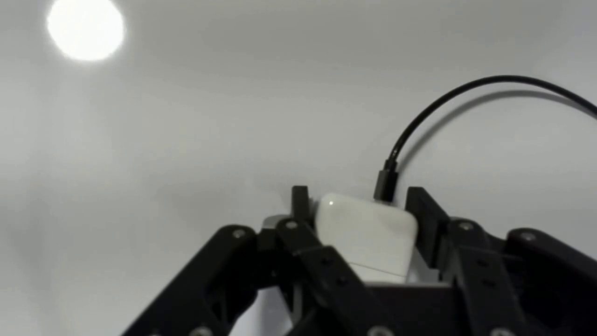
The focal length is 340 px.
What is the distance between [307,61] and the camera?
18.3 cm

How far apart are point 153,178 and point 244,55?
0.077 m

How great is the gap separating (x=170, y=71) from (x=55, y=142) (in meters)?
0.062

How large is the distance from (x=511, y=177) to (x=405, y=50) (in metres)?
0.097

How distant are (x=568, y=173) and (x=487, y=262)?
157 mm

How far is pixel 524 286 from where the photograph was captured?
0.383ft

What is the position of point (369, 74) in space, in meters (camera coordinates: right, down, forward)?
(0.038, -0.052, 0.188)

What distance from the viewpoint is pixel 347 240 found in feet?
0.514

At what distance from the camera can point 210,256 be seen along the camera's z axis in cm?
10.5

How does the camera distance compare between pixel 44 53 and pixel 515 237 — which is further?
pixel 44 53

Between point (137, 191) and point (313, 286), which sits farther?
point (137, 191)

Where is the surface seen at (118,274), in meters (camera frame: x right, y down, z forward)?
(-0.084, 0.048, 0.159)

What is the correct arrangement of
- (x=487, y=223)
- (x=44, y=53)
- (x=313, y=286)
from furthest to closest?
(x=487, y=223) → (x=44, y=53) → (x=313, y=286)

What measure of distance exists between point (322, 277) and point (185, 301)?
0.115ft

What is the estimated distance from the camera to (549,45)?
21.2 centimetres

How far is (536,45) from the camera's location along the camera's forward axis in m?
0.210

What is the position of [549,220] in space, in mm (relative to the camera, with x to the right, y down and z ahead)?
(148, 30, 203)

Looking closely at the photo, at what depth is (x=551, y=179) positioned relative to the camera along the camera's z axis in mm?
205

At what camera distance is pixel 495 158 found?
0.652ft

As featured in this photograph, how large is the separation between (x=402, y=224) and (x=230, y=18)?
135mm

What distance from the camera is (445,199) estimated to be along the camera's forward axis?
191 millimetres

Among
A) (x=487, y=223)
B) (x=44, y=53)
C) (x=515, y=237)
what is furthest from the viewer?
(x=487, y=223)

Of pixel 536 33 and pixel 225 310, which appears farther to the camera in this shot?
pixel 536 33
